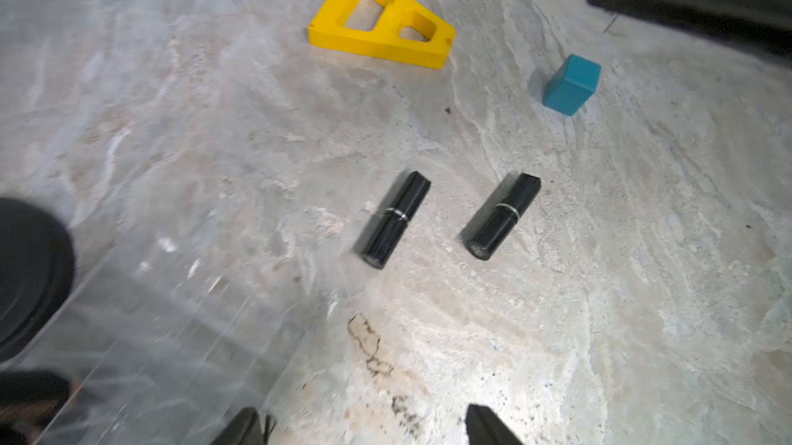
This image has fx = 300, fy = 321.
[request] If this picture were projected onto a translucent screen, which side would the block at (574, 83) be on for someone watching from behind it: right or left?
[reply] Left.
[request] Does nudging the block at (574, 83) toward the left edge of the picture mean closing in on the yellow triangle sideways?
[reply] Yes.
